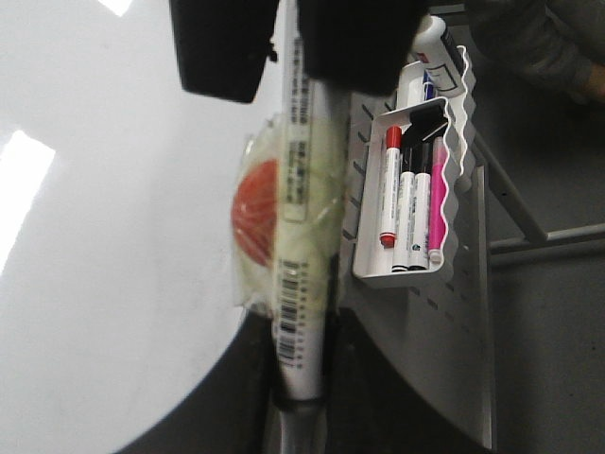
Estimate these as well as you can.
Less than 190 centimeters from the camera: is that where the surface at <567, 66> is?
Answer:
Yes
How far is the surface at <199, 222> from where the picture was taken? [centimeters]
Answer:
The surface at <199, 222> sits 28.3 centimeters from the camera.
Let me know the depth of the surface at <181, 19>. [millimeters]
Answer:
The surface at <181, 19> has a depth from the camera of 105 millimeters.
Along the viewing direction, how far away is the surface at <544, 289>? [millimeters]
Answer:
The depth of the surface at <544, 289> is 1075 millimeters.
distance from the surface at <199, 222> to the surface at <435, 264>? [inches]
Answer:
The distance from the surface at <199, 222> to the surface at <435, 264> is 8.4 inches.
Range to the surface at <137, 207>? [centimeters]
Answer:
Measured from the camera, the surface at <137, 207> is 28.1 centimeters away.
